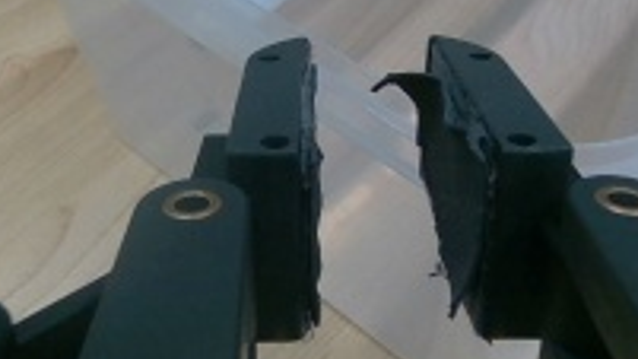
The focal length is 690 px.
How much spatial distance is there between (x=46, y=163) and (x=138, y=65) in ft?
0.207

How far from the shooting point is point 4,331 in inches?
2.49

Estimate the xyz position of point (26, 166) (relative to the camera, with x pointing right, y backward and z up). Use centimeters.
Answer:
(-10.1, -24.0, 0.5)

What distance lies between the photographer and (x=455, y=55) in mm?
105

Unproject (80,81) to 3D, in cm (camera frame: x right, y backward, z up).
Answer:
(-9.2, -26.3, 3.8)

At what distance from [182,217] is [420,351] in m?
0.135

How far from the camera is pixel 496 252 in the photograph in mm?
86

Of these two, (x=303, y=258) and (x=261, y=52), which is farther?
(x=261, y=52)

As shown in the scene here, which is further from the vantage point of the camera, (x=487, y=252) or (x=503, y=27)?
(x=503, y=27)

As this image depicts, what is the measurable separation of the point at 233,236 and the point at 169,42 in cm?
12.1

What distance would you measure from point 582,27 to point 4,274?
229 millimetres

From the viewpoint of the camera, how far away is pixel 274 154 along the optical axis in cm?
8.2

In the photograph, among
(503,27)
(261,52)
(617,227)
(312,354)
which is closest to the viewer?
(617,227)

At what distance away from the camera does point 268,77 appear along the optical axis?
101 millimetres

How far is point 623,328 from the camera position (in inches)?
2.54

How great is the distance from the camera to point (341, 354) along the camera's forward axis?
0.198 meters

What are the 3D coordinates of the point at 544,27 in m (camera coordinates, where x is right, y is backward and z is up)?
(0.091, -0.272, 0.062)

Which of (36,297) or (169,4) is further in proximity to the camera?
(36,297)

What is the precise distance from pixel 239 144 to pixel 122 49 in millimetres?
130

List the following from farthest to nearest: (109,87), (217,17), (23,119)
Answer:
(23,119)
(109,87)
(217,17)

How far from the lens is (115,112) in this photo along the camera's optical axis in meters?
0.235

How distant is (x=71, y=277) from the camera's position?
0.703 ft
